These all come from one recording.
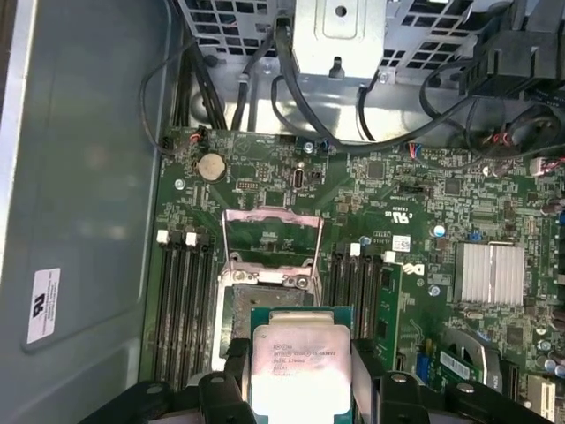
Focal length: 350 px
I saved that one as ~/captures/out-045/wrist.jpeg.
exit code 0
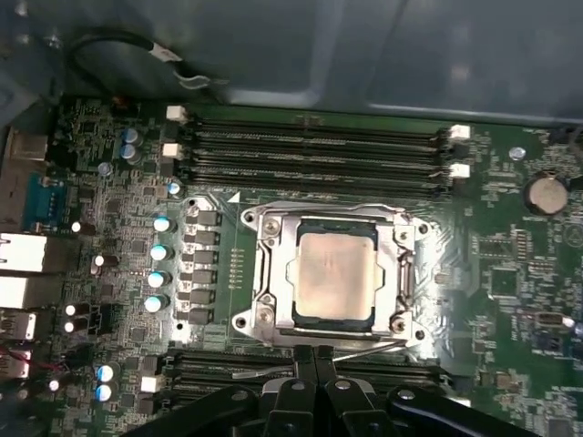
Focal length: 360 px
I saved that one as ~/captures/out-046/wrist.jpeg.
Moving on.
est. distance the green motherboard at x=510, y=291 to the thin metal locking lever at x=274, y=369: 132 millimeters
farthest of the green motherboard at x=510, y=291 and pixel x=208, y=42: The green motherboard at x=510, y=291
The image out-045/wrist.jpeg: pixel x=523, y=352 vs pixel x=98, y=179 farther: Pixel x=523, y=352
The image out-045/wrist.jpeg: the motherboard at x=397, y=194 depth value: 261 millimeters
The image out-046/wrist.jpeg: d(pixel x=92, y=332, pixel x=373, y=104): 187 millimeters
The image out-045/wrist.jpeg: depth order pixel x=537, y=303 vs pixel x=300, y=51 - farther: Pixel x=537, y=303
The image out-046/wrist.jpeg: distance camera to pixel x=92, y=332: 179 millimeters
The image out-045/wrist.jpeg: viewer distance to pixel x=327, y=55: 185 millimeters
